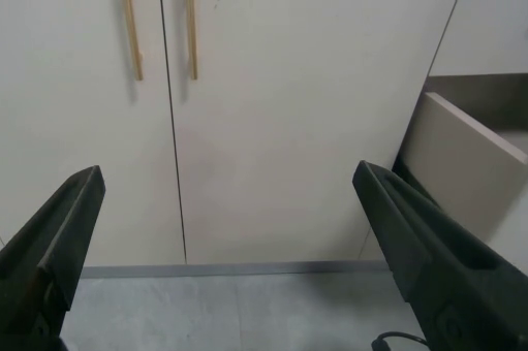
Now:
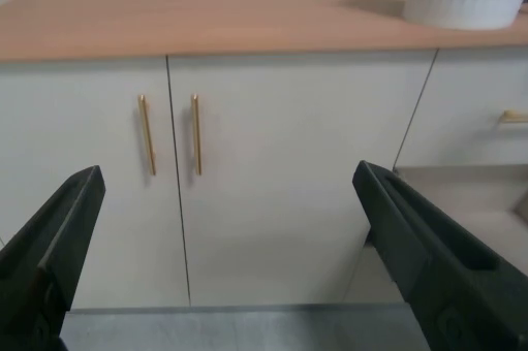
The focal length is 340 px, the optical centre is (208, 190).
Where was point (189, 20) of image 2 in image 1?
out of view
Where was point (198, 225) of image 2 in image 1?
[194, 157]
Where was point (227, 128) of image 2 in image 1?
[228, 19]
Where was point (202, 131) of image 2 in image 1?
[197, 23]
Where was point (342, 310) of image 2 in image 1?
[356, 273]
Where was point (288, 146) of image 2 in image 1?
[301, 45]
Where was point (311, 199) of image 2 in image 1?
[326, 122]
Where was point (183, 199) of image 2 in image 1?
[176, 121]
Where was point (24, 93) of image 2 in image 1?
out of view
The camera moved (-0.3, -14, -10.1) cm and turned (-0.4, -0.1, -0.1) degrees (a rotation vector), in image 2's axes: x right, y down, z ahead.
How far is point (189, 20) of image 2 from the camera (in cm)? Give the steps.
In image 1: out of view, so can't triangulate
Depth ≈ 60.2 cm
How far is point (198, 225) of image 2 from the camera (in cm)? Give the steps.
In image 1: (194, 157)
Lens distortion: small
Corrected for the turn = (194, 157) rotated by (0.4, 0.1, 0.1) degrees = (195, 155)
Shift in y = 155 − 225 = -70 px
Pixels from centre = 155 − 190 = -35 px
Depth = (focal length × move down − pixels from centre × move ahead) ÷ shift = (340 × (-14) − (-35) × (-10.1)) ÷ (-70) = (-4760 − 353.5) ÷ (-70) = -5113.5 ÷ (-70) = 73.0 cm
